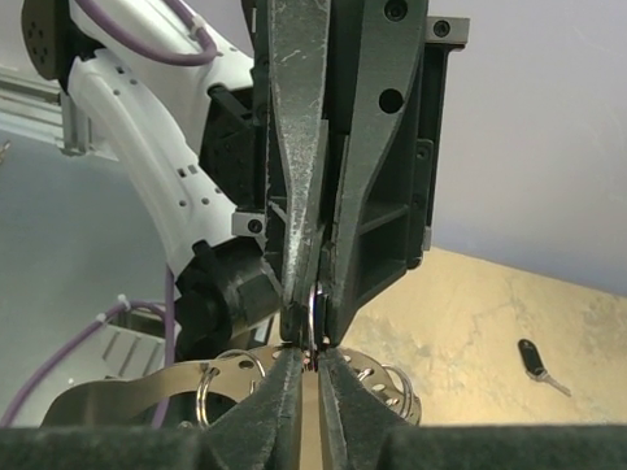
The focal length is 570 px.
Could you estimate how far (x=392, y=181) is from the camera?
0.205m

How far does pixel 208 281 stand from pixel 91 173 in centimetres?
35.2

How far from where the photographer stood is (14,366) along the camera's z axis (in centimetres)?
48.7

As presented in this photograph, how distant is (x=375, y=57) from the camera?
0.184m

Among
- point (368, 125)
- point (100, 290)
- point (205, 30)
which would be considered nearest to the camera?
point (368, 125)

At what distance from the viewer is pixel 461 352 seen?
0.621m

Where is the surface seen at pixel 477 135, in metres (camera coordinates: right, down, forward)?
(0.198, -0.120, 0.680)

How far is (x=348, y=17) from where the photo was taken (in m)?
0.192

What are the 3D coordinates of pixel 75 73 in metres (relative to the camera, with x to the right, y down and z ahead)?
(-0.195, -0.133, 0.463)

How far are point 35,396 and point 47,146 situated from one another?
371mm

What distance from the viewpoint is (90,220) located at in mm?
640

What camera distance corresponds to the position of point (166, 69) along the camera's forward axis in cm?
38.2

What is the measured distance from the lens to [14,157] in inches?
27.24

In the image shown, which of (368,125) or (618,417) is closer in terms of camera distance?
(368,125)

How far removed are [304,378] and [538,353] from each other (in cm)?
58.9

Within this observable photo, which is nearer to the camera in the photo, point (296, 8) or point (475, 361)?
point (296, 8)

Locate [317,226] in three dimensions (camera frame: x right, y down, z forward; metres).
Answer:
(0.001, -0.002, 0.160)

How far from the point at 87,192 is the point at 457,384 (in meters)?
0.477

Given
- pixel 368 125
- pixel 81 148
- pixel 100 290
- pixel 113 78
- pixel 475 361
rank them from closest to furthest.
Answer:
pixel 368 125, pixel 113 78, pixel 100 290, pixel 475 361, pixel 81 148

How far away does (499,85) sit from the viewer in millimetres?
639

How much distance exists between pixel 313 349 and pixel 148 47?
0.307 meters

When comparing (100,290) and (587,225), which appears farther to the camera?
(587,225)

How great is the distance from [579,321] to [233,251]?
482 millimetres
